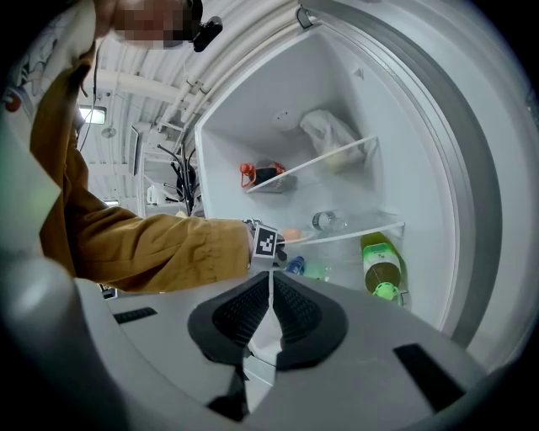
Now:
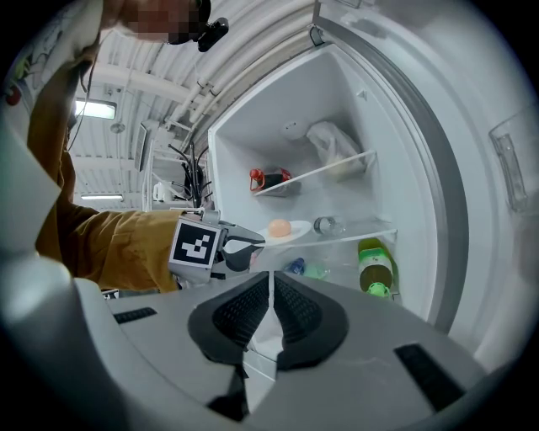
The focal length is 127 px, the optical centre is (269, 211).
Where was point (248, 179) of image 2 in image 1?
[239, 175]
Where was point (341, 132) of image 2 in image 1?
[337, 119]
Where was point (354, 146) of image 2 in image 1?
[351, 134]
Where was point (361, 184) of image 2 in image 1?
[361, 176]
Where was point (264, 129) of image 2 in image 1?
[254, 120]
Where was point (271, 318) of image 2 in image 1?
[271, 320]
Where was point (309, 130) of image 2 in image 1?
[302, 119]
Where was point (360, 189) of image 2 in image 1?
[360, 181]
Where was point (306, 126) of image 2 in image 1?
[299, 116]
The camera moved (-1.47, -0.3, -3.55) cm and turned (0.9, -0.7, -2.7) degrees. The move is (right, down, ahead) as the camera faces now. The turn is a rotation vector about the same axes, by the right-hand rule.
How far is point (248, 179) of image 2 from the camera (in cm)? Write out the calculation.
In image 1: (239, 175)
Lens distortion: small
Without the rotation = (239, 175) rotated by (-0.9, 0.7, 2.7) degrees = (242, 176)
Parallax in x = 242 - 248 = -6 px, too small to triangulate
Depth: about 47.1 cm
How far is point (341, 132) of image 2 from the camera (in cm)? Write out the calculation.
In image 1: (337, 119)
Lens distortion: too large to triangulate
Depth: about 35.7 cm
